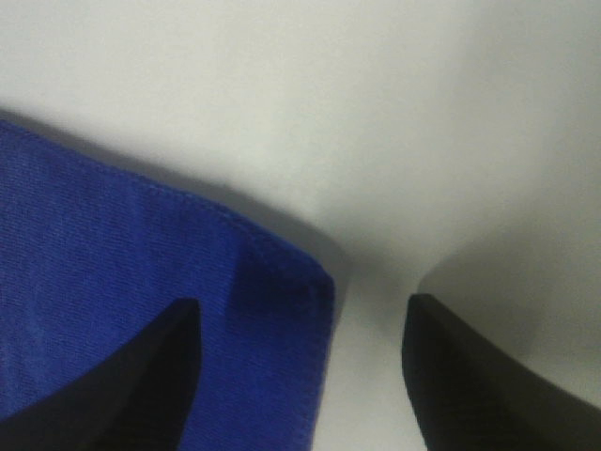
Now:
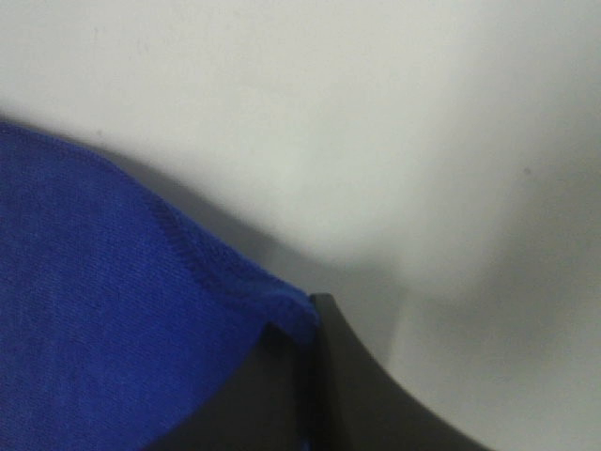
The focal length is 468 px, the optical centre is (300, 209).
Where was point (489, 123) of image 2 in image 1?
out of view
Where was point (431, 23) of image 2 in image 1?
out of view
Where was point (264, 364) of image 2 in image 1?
on the gripper
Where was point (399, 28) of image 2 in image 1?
out of view
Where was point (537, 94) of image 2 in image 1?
out of view
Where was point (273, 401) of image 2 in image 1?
on the gripper
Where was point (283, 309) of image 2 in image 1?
on the gripper
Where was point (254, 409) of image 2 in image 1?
on the gripper
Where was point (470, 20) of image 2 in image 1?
out of view
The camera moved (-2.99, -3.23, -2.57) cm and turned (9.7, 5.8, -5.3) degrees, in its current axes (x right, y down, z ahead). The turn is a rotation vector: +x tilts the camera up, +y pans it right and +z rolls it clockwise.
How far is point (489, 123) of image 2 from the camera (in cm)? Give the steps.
Match in image 1: out of view, so can't triangulate
Estimated depth: about 14.1 cm
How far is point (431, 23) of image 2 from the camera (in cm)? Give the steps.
Match in image 1: out of view, so can't triangulate
Estimated depth: about 14.3 cm
